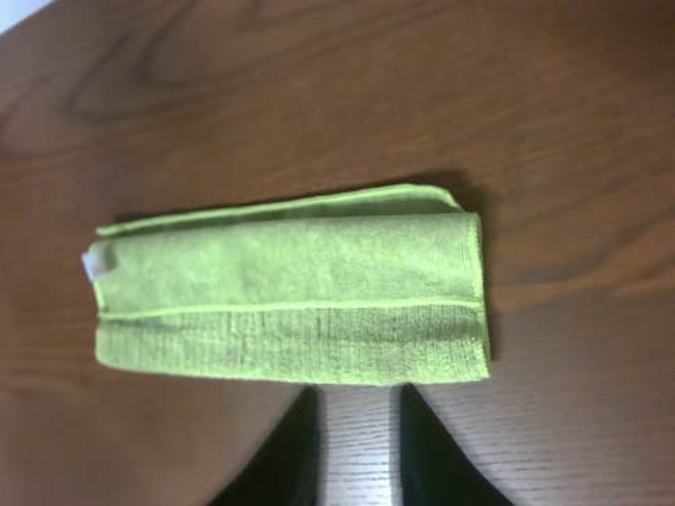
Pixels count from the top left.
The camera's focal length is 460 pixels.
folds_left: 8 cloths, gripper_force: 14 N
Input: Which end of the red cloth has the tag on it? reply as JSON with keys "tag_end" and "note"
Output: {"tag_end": "left", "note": "the cloth is green, not red"}
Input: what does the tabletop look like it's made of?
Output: Dark brown wood
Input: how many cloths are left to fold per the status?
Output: There are 8 cloths left to fold.
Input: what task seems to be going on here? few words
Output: Folding a cloth
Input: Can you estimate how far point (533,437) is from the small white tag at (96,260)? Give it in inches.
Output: 13.1
